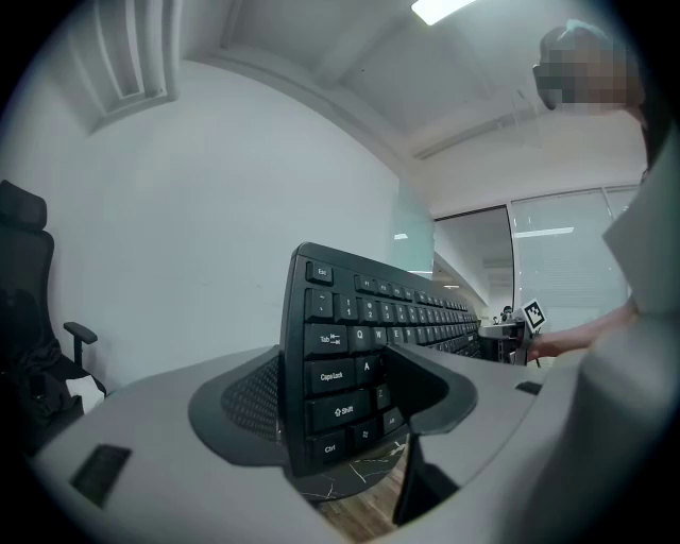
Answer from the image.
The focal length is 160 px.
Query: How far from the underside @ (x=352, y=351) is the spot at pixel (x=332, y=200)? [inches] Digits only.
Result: 45.1
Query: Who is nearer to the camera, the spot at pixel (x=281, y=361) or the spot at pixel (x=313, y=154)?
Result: spot at pixel (x=281, y=361)
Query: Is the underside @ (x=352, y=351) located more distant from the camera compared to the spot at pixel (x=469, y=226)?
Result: Nope.
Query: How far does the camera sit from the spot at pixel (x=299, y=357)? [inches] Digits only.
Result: 3.5
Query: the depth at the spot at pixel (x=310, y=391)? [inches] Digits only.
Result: 3.3
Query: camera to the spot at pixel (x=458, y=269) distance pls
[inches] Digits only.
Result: 121.4
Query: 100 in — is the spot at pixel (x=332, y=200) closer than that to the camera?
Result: Yep.
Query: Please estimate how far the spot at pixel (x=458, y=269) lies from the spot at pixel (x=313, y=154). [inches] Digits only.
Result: 141.6
